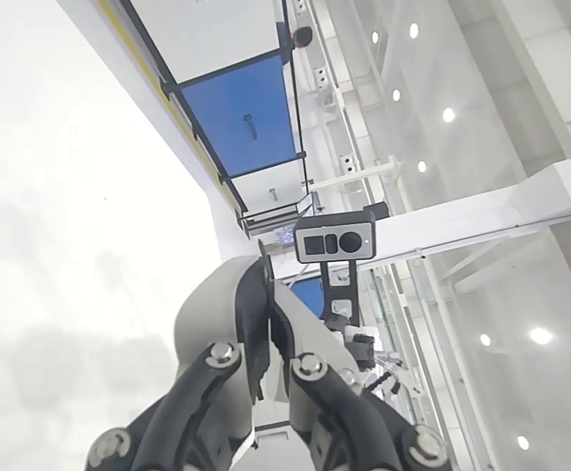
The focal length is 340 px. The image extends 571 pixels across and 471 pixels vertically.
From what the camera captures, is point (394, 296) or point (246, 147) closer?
point (246, 147)

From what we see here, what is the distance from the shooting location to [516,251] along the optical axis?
169.31 inches

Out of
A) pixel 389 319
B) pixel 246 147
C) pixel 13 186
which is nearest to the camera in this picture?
pixel 13 186

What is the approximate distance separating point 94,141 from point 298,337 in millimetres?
381

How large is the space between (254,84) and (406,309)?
4680mm

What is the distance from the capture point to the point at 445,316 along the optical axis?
5160 millimetres

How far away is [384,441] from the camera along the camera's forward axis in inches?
2.57

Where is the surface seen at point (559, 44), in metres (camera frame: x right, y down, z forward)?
(2.899, -2.012, 3.811)

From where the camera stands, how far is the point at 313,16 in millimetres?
6253

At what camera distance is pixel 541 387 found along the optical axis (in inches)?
151.60

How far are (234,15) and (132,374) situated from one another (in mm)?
2401

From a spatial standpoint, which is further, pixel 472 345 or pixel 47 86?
pixel 472 345

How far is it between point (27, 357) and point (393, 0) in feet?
22.18

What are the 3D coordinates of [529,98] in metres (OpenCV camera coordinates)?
(2.751, -1.522, 4.001)

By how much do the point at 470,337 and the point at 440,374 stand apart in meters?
0.88

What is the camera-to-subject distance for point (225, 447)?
0.08m

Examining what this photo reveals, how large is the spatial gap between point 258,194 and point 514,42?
10.720 feet

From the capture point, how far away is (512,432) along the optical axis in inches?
167.92

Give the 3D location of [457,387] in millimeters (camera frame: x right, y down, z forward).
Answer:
(2795, 2468, 5026)

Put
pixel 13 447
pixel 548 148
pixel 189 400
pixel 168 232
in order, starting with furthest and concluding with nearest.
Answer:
pixel 548 148 > pixel 168 232 > pixel 13 447 > pixel 189 400

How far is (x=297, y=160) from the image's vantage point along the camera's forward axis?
11.208 feet

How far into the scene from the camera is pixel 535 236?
13.112 feet

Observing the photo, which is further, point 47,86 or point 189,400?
point 47,86
